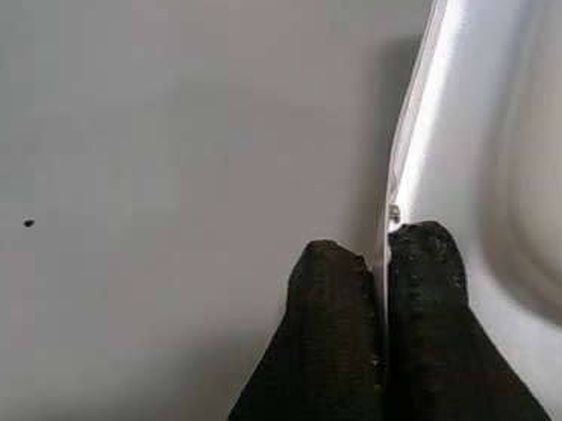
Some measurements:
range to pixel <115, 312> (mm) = 120
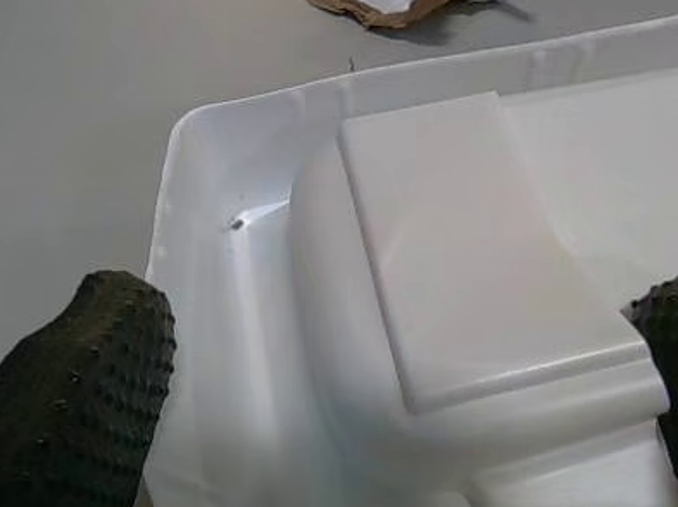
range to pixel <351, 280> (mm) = 94
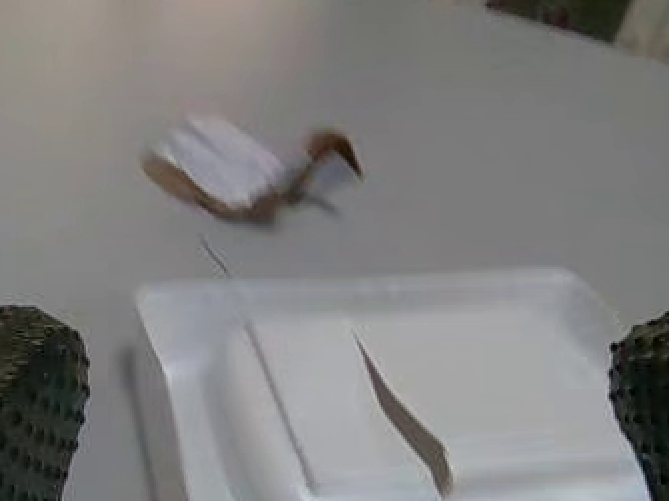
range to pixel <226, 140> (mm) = 358
